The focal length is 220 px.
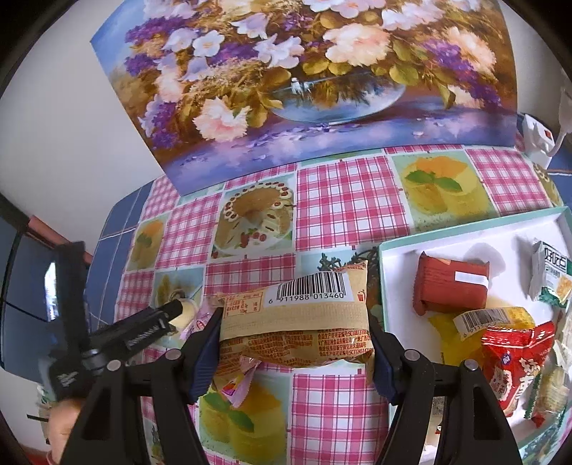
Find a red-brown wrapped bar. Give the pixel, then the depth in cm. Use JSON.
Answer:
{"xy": [450, 286], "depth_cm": 14.0}

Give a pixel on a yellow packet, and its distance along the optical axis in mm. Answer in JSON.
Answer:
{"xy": [461, 339], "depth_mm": 112}

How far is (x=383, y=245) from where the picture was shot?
0.174m

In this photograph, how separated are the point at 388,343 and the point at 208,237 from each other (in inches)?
10.77

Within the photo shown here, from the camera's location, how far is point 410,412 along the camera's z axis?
44mm

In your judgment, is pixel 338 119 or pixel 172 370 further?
pixel 338 119

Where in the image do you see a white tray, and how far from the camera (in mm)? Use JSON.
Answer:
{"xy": [464, 232], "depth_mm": 156}

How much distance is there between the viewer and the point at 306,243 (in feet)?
0.770

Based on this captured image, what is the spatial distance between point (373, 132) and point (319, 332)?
0.258m

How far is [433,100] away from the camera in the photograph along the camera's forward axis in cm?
17.8

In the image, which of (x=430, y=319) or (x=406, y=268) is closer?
(x=430, y=319)

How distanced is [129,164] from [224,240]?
424mm

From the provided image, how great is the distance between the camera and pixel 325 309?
3.48 inches

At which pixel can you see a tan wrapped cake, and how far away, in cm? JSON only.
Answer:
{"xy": [296, 321], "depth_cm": 8.7}

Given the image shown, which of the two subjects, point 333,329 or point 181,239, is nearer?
point 333,329

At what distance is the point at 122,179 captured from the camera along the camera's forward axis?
47.1 centimetres

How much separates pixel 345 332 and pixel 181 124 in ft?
1.101

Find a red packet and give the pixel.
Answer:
(515, 361)

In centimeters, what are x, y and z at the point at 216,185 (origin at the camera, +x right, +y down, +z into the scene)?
(-12.4, -11.2, 34.5)

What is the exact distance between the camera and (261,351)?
85 millimetres

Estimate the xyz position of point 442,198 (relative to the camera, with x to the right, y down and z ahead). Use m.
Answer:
(0.169, -0.059, 0.196)

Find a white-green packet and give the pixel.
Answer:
[550,275]

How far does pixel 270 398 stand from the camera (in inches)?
7.08
